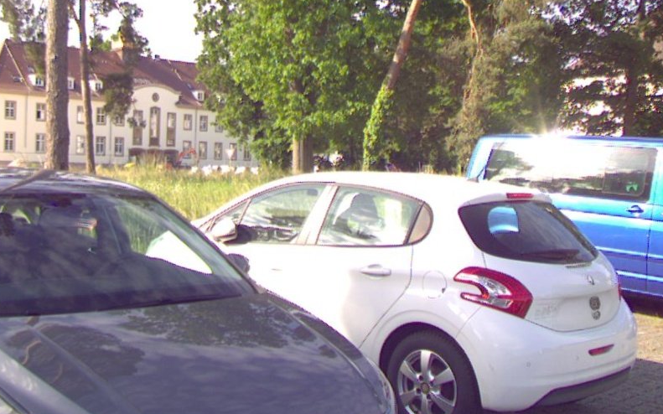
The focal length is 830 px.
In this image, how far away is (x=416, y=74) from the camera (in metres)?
41.0

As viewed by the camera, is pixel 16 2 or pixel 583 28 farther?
pixel 16 2

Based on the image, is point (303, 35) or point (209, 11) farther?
point (209, 11)

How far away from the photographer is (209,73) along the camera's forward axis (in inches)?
2544

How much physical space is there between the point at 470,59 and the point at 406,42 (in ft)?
9.78

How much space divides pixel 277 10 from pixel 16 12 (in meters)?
17.4

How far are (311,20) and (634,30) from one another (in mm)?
15993

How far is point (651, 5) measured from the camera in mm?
49290

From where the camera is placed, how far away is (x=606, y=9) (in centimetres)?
4885

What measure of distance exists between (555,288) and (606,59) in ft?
149

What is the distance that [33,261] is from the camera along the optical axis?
14.0ft

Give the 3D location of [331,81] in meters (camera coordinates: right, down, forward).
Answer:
(-0.14, -6.77, 46.69)

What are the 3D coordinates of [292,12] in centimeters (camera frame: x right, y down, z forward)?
(-200, -925, 4090)

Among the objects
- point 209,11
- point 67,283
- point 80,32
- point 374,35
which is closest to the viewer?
point 67,283

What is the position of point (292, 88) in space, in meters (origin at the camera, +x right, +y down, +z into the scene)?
(-2.11, -5.78, 41.94)

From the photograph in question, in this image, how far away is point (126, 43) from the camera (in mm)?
50832

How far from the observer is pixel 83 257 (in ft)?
14.6

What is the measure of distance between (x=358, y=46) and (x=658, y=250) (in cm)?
3502

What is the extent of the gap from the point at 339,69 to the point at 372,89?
7015 mm

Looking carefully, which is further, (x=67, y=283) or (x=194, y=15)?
(x=194, y=15)

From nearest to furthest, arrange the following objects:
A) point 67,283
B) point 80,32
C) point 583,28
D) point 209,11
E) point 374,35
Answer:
point 67,283, point 374,35, point 583,28, point 80,32, point 209,11

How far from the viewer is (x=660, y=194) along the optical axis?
9.45 m

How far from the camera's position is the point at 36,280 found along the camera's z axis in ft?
13.9
